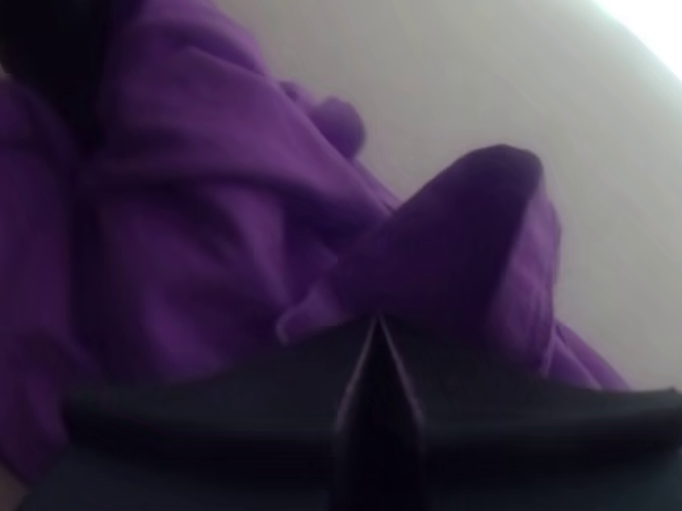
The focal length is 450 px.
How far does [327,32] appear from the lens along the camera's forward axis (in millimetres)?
219

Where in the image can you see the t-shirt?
(184, 222)

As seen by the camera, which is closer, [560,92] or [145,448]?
[145,448]

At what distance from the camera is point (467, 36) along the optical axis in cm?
24.1

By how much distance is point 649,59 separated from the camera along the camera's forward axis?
0.29 metres

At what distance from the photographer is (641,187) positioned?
21.6cm

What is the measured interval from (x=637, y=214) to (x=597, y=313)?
74mm

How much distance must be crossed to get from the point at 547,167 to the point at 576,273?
0.190ft

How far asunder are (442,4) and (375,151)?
14.0cm

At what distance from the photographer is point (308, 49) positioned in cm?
21.0

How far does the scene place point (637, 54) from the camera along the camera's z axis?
0.29m

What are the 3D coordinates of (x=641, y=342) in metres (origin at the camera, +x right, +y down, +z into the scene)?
(0.137, 0.044, 0.172)

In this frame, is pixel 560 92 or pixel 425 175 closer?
pixel 425 175

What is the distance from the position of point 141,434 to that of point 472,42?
0.26m

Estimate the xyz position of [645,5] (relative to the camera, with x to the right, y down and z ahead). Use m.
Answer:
(0.333, -0.269, 0.355)

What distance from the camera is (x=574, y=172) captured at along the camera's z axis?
208 millimetres

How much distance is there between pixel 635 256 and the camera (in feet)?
0.63

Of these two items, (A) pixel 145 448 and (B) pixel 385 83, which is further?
(B) pixel 385 83
